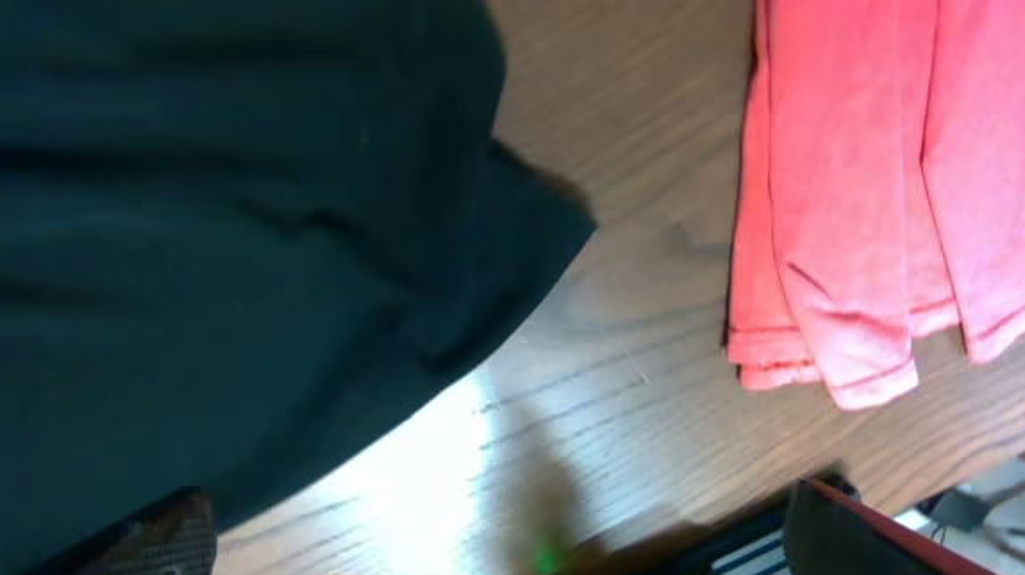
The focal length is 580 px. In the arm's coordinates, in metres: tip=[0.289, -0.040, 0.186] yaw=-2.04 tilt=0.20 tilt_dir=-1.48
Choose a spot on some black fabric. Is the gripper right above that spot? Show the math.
Black fabric: pixel (247, 241)
Where the gripper would land: (428, 261)
Error right in the picture ≈ -0.083 m
Error up in the picture ≈ 0.012 m
Picture right, in the arm's axes = (cos(yaw), sin(yaw)) = (cos(-2.04), sin(-2.04)) = (-0.452, -0.892)
Picture up, in the arm's axes = (-sin(yaw), cos(yaw)) = (0.892, -0.452)
Move = error right · picture right + error up · picture up = -0.083 · (-0.452, -0.892) + 0.012 · (0.892, -0.452) = (0.048, 0.069) m
New position = tip + move = (0.289, -0.040) + (0.048, 0.069) = (0.337, 0.029) m
Distance to move = √(0.048² + 0.069²) = 0.084 m
Lined up (within 0.02 m)? 0.084 ≥ 0.02, so no
